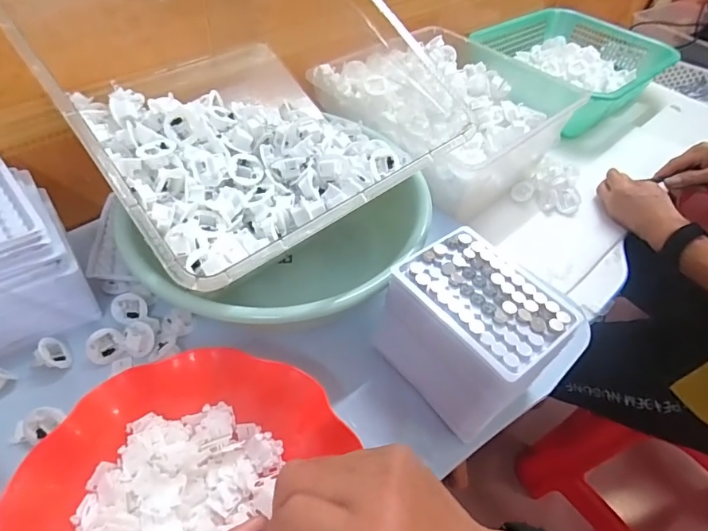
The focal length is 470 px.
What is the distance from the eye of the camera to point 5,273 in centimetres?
37.9

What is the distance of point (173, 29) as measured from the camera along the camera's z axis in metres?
0.518

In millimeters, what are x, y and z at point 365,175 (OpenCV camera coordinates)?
(10, -82, 424)

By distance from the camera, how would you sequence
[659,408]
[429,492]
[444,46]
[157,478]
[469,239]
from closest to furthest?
[429,492], [157,478], [469,239], [659,408], [444,46]

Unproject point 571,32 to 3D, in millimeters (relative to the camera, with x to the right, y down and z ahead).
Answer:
(477, -510, 1022)

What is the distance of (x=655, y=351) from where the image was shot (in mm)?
662

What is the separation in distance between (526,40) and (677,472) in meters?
1.041

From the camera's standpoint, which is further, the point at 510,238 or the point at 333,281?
the point at 510,238

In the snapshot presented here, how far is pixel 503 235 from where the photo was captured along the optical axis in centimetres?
66.8

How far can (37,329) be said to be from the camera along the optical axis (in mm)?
420

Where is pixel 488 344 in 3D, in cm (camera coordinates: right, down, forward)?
(10.1, 5.9, 34.8)

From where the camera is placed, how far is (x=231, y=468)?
1.202 feet

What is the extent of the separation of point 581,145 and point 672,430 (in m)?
0.481

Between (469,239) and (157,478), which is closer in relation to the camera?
(157,478)

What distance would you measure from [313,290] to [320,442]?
21.9cm

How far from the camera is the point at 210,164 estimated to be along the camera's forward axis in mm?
405

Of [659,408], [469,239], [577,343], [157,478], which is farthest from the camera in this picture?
[659,408]

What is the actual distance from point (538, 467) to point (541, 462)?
0.042 feet

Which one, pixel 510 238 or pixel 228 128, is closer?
pixel 228 128

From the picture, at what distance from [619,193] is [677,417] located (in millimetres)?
320

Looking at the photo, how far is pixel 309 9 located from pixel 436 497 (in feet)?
2.354

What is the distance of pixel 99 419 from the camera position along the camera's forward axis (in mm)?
345

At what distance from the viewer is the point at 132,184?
37.3 cm
